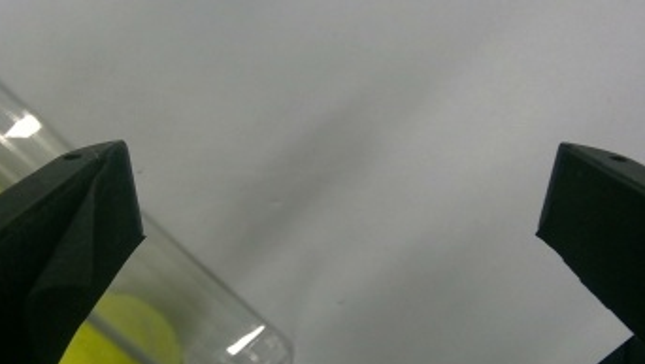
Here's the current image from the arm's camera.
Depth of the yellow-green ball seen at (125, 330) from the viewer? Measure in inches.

7.2 inches

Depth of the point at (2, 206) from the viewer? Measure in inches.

2.4 inches

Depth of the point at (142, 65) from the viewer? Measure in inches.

6.7 inches

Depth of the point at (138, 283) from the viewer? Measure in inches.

7.3 inches

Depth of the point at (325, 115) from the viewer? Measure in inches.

7.0 inches

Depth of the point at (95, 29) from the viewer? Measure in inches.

6.6 inches

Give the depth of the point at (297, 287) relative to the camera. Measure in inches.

7.5 inches

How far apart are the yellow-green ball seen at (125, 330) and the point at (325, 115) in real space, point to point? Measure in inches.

5.1 inches

